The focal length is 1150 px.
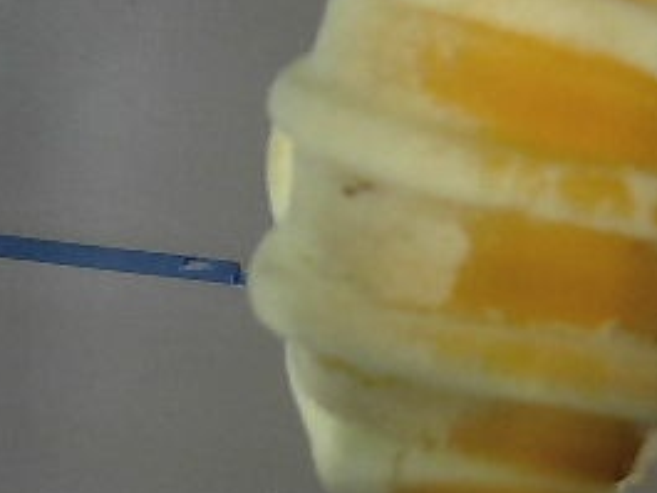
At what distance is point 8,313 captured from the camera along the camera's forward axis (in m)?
0.502

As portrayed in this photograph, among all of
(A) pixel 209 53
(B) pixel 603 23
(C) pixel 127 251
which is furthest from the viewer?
(C) pixel 127 251

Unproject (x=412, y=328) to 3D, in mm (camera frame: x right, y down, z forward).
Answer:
(8, 8, 113)

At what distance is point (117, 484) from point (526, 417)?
0.436 m

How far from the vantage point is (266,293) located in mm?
121

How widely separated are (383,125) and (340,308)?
0.019 meters

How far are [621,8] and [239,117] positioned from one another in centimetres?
37.1

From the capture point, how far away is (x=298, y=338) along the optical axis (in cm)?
11.9

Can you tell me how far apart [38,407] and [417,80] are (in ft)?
1.429

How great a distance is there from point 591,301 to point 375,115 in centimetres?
2.7

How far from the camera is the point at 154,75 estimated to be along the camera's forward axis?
0.464 meters

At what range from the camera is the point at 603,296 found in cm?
10.9

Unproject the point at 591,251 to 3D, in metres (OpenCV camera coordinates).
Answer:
(0.025, 0.001, 0.108)

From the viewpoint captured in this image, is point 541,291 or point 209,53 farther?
point 209,53

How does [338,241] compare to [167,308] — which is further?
[167,308]

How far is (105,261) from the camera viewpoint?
0.492 m

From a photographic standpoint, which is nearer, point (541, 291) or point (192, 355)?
point (541, 291)

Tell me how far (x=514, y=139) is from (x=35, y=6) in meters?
0.385

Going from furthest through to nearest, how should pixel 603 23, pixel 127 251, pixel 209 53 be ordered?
pixel 127 251, pixel 209 53, pixel 603 23

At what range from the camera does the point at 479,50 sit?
10.7cm

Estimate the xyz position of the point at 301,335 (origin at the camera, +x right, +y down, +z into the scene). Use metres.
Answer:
(-0.003, 0.009, 0.118)

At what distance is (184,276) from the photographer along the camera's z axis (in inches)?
19.38

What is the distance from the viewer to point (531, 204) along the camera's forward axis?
107 millimetres
